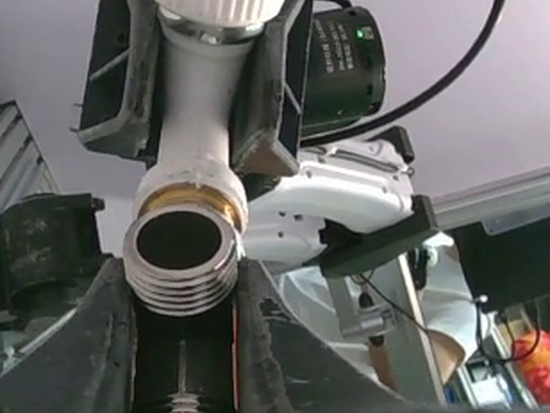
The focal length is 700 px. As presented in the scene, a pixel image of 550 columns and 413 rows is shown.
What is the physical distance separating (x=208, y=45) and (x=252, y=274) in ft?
0.242

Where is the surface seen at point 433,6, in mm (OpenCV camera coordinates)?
(169, -216, 767)

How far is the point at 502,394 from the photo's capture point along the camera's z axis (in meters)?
4.611

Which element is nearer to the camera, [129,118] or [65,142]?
[129,118]

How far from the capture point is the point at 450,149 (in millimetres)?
858

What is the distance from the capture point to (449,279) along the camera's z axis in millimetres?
1055

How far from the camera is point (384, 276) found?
41.89 inches

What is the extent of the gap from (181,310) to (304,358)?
3.9 cm

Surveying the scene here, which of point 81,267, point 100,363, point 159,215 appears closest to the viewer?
point 100,363

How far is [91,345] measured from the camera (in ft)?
0.309

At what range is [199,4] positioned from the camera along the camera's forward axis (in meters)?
0.172

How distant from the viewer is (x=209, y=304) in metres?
0.127

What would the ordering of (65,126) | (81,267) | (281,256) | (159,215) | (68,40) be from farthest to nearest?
(65,126) > (68,40) > (281,256) > (81,267) > (159,215)

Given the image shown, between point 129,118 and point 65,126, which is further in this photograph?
point 65,126

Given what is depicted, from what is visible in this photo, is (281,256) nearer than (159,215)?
No

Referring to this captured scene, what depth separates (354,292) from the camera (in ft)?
3.604

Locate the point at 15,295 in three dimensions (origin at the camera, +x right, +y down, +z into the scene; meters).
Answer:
(-0.190, 0.066, 0.493)

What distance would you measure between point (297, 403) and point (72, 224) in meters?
0.455

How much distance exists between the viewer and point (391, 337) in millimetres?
1102

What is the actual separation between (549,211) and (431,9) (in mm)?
393

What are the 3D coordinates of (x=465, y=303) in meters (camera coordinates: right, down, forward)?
(0.274, 0.140, 1.053)

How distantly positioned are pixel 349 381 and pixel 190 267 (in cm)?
5.0
